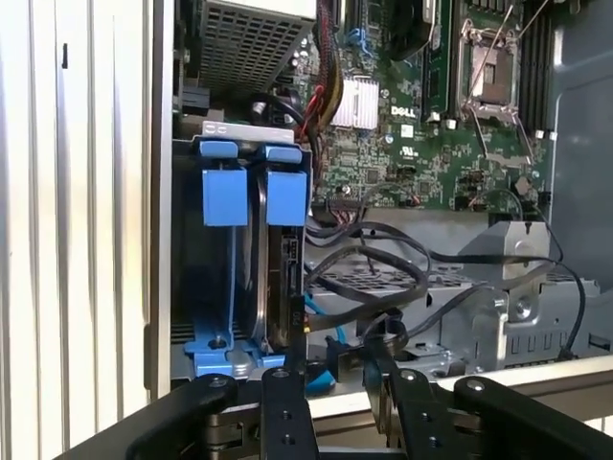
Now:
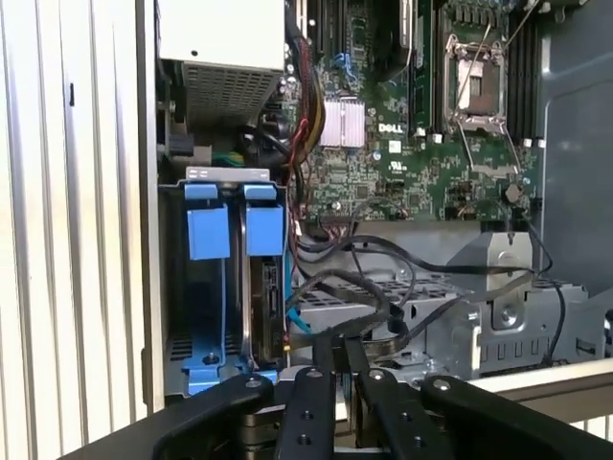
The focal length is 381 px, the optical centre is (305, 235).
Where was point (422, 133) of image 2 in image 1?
[437, 118]
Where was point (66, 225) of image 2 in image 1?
[54, 198]
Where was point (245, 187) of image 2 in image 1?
[267, 148]
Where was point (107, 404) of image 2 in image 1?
[93, 396]
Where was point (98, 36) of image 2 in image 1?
out of view
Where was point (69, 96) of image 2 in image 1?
[62, 57]
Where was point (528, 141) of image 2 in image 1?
[540, 132]
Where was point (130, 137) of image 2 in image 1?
[128, 106]
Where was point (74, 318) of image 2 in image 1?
[59, 301]
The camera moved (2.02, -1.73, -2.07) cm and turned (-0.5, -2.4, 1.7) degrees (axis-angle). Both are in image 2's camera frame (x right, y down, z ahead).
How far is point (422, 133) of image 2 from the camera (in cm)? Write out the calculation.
Match in image 1: (437, 118)
Lens distortion: small
Without the rotation = (437, 118) rotated by (0.5, 2.4, -1.7) degrees = (452, 108)
Parallax in x = 452 - 422 = 30 px
Pixels from centre = 452 - 305 = 147 px
Depth = (focal length × move right - pixels from centre × move ahead) / parallax = (381 × 2.02 - 147 × (-2.07)) / 30 = (769.62 - (-304.29)) / 30 = 1073.91 / 30 = 35.8 cm
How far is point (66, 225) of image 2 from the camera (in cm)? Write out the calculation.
Match in image 1: (54, 198)
Lens distortion: small
Without the rotation = (54, 198) rotated by (0.5, 2.4, -1.7) degrees = (75, 203)
Parallax in y = 203 - 225 = -22 px
Pixels from centre = 203 - 235 = -32 px
Depth = (focal length × move down - pixels from centre × move ahead) / parallax = (381 × (-1.73) - (-32) × (-2.07)) / (-22) = (-659.13 - 66.24) / (-22) = -725.37 / (-22) = 33.0 cm
